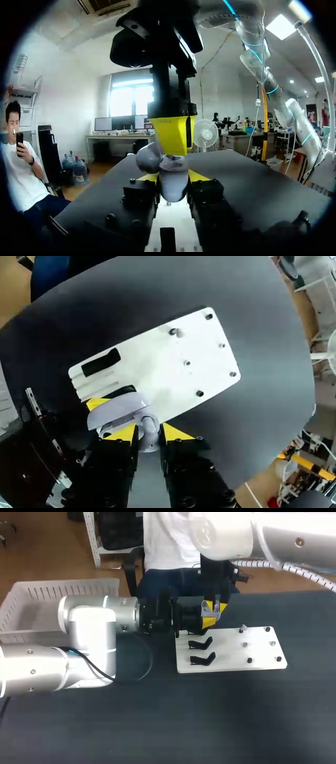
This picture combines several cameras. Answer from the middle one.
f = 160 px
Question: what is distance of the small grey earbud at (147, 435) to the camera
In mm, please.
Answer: 112 mm.

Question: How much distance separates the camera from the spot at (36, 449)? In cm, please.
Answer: 10.3 cm.

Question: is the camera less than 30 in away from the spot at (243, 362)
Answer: Yes.

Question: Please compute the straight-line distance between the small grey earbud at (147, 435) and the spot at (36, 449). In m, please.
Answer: 0.120 m.

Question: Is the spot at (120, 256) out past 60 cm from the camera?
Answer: No.

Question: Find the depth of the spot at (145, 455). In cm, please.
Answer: 28.3 cm.

